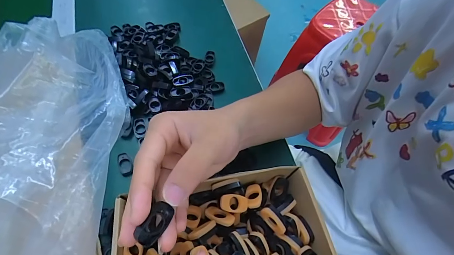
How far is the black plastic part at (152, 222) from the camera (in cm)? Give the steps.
Opposite edges: (168, 203), (140, 244)
Actual size: about 3.6 cm
Apparent size = sqrt((168 - 140)^2 + (244 - 203)^2) = 50 px
Focal length: about 260 px
Distance from the camera = focal length * actual size / apparent size = 260 * 3.6 / 50 = 18.7 cm
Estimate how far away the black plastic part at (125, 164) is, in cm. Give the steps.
Opposite edges: (122, 152), (128, 176)
Actual size: about 3.3 cm
Apparent size = sqrt((128 - 122)^2 + (176 - 152)^2) = 25 px
Distance from the camera = focal length * actual size / apparent size = 260 * 3.3 / 25 = 34.3 cm
